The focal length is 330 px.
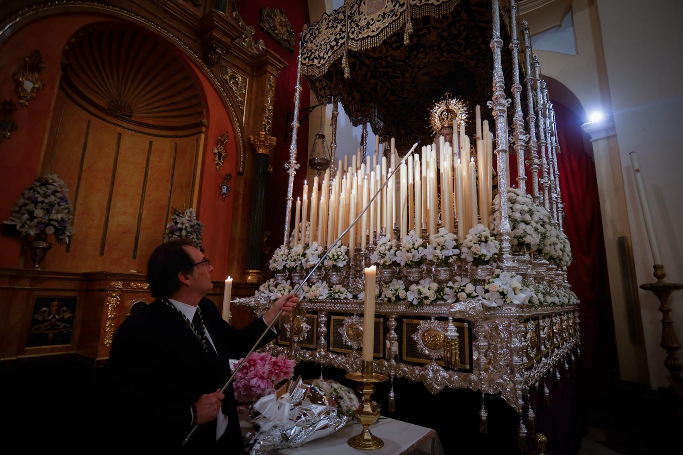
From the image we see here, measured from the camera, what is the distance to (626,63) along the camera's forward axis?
4363 mm

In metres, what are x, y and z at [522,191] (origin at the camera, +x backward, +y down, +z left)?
(-2.45, -0.26, -1.33)

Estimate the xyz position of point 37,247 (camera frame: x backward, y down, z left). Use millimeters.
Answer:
(-3066, 187, 2796)

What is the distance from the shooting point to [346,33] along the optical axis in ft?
11.8

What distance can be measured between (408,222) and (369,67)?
221cm

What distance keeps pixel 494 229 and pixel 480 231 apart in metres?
0.13

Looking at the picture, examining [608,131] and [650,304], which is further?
[608,131]

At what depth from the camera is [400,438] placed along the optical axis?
1.31 m

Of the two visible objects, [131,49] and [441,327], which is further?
[131,49]

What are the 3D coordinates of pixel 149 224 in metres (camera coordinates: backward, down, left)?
(-4.59, -0.04, 2.65)

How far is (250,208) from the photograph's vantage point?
15.8ft

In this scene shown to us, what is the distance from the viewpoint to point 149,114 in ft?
15.5

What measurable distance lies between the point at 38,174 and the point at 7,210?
420 mm

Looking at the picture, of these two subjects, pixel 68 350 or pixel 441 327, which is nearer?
pixel 441 327

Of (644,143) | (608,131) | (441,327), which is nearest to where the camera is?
(441,327)

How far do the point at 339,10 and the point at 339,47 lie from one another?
464 millimetres

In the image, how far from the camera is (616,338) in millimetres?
4422

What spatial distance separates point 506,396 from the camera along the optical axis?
1691 millimetres

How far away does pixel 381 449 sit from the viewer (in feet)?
3.93

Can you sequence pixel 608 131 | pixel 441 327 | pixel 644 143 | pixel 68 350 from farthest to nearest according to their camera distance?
pixel 608 131 > pixel 644 143 > pixel 68 350 > pixel 441 327

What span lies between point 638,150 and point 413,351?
13.4 ft

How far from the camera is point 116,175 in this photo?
4.40 meters

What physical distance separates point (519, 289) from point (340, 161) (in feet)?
7.43
